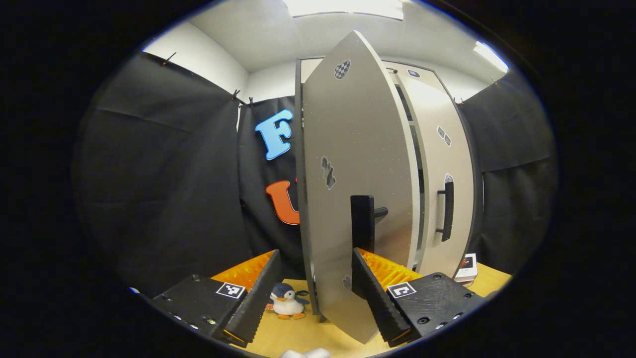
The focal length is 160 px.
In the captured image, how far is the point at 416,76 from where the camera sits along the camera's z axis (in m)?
0.34

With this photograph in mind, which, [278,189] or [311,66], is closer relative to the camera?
[311,66]

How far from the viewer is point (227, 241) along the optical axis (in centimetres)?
70.7

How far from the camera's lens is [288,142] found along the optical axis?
960 mm

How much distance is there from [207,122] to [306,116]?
0.68 m

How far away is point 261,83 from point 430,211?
195.1cm

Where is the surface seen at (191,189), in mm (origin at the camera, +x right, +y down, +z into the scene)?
(-581, 49, 575)

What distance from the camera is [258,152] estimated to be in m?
0.96

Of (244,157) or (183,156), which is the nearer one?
(183,156)

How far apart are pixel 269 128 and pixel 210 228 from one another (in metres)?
0.78

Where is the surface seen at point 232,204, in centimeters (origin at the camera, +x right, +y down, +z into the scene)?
(-47.5, 16.0, 80.9)

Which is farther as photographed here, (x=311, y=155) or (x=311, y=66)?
(x=311, y=66)

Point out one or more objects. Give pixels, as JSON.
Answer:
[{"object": "toy penguin", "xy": [288, 301]}]

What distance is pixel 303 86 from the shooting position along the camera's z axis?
36.7 centimetres

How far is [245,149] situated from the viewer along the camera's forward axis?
942 millimetres

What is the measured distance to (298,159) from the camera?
35.7cm

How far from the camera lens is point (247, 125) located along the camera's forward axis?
3.163 ft

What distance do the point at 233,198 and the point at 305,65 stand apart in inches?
32.37
